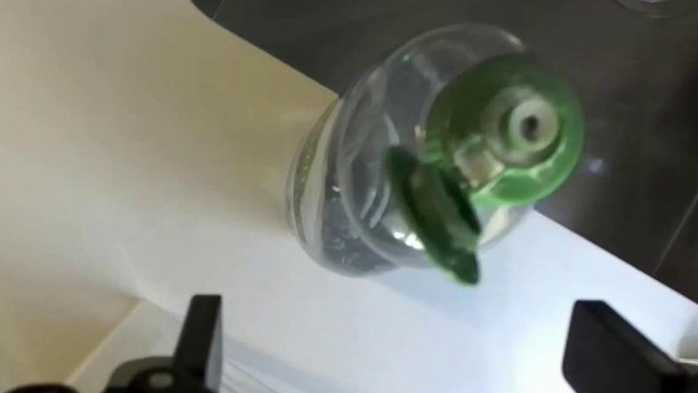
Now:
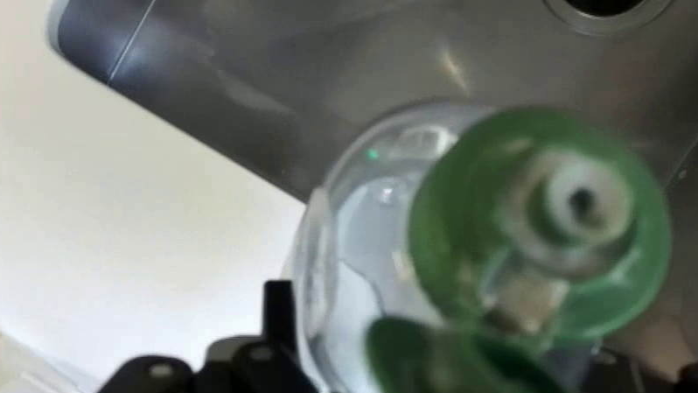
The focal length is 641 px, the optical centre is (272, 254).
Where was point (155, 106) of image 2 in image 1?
hidden
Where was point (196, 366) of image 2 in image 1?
[338, 323]
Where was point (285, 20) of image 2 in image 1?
[359, 5]
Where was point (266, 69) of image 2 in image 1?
[341, 52]
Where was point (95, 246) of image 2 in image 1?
[236, 202]
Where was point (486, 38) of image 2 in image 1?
[548, 20]
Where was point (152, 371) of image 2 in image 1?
on the gripper
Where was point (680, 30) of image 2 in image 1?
out of view
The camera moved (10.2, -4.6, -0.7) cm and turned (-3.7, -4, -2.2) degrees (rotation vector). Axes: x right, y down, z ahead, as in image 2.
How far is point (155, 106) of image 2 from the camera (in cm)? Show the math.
Match in image 1: hidden, so can't triangulate
Depth by eye ≈ 50.7 cm
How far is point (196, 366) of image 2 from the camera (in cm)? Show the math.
Match in image 1: (338, 323)
Lens distortion: small
With the camera's turn undone = (338, 323) rotated by (3.7, 4, 2.2) degrees = (381, 285)
Shift in x = 381 − 196 = 185 px
Pixels from centre = 381 − 272 = 109 px
Depth = (focal length × move right − pixels from centre × move ahead) ÷ shift = (641 × 10.2 − 109 × (-0.7)) ÷ 185 = (6538.2 − (-76.3)) ÷ 185 = 6614.5 ÷ 185 = 35.8 cm
